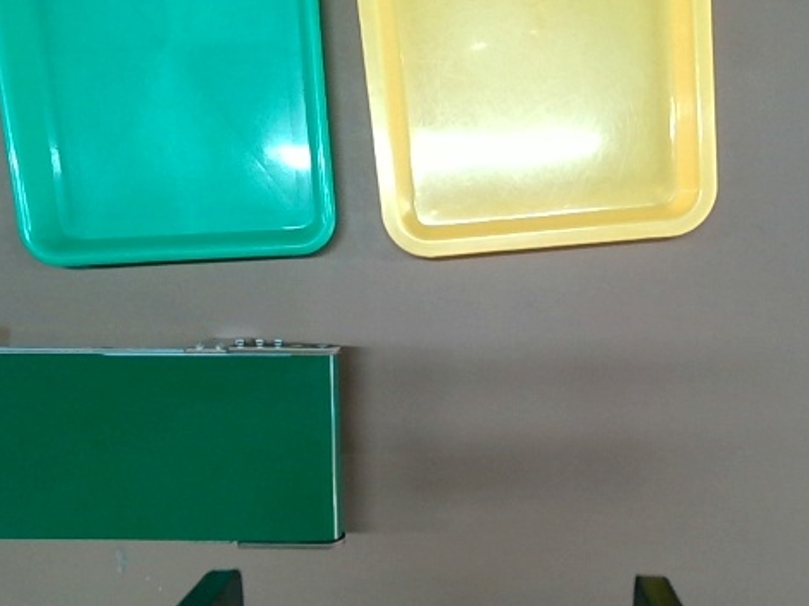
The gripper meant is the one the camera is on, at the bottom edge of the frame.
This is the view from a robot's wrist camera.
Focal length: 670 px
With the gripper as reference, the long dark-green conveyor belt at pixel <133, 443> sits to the left.
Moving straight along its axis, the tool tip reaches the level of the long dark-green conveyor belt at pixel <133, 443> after 13.4 in.
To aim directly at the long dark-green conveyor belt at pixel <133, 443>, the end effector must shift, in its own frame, down.
